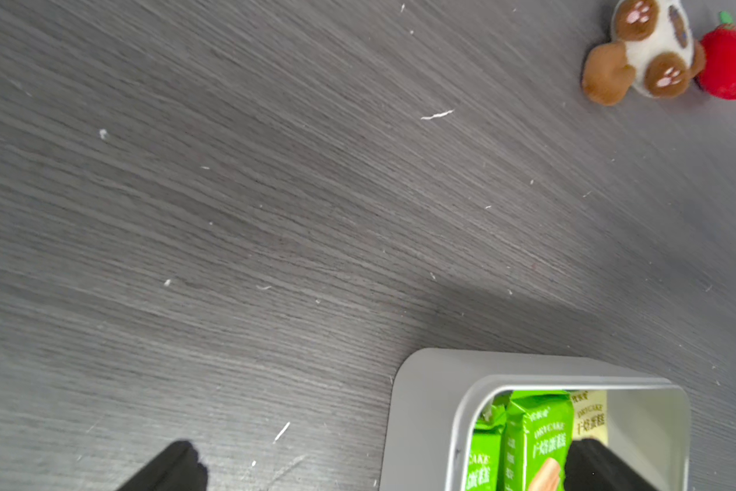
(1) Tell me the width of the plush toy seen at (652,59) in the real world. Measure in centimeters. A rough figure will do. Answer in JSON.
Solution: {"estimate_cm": 8}
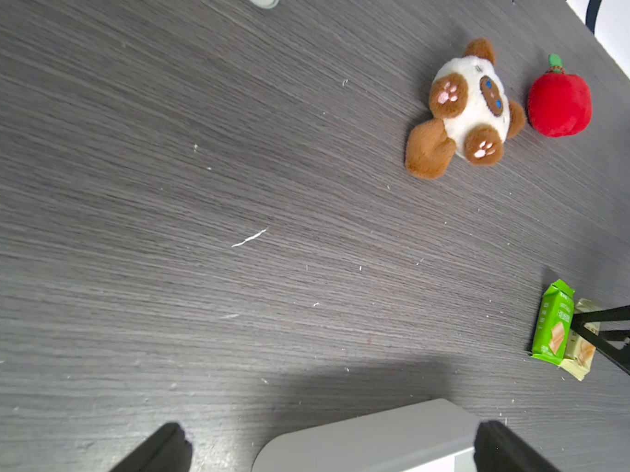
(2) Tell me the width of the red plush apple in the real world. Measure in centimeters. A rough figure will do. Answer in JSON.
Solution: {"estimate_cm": 6}
